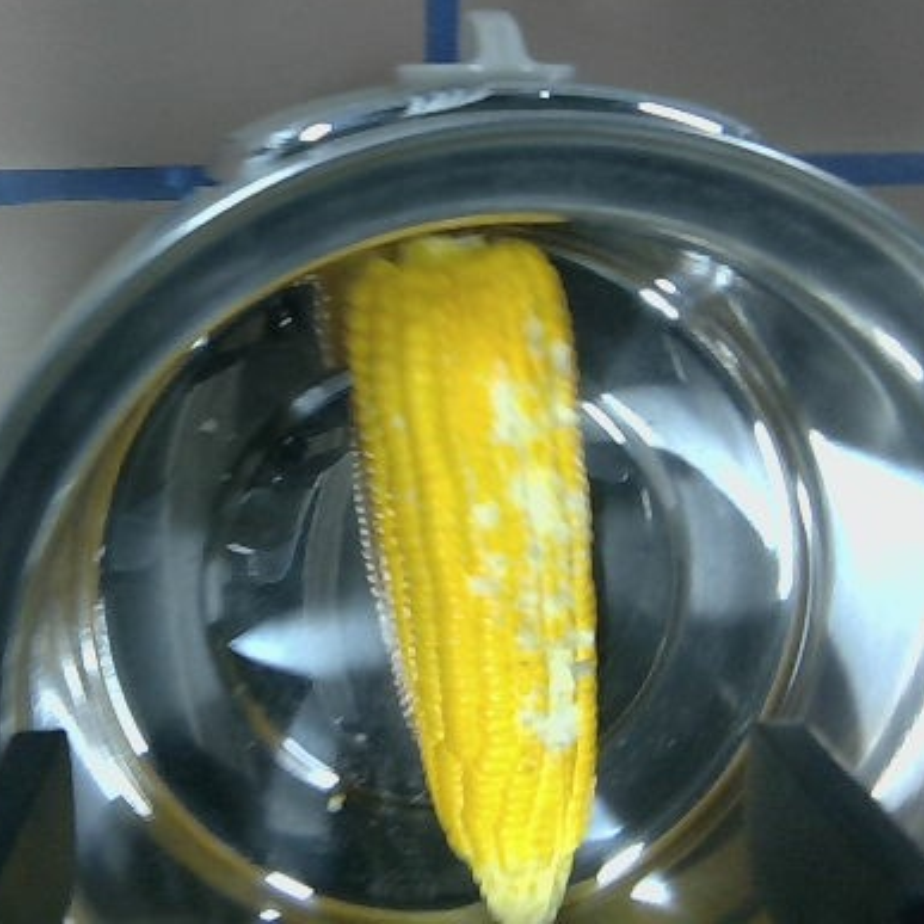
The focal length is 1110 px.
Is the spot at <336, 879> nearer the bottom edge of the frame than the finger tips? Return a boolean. True.
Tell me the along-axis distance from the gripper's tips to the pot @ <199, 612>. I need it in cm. 14 cm.
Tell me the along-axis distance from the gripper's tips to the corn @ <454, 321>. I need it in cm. 10 cm.
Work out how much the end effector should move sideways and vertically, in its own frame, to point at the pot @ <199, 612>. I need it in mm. Left: 45 mm / down: 30 mm.
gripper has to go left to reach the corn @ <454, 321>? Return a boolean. False
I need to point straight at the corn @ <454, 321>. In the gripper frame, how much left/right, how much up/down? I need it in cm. Right: 2 cm / up: 5 cm.
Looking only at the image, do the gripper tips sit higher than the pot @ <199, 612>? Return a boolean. False.
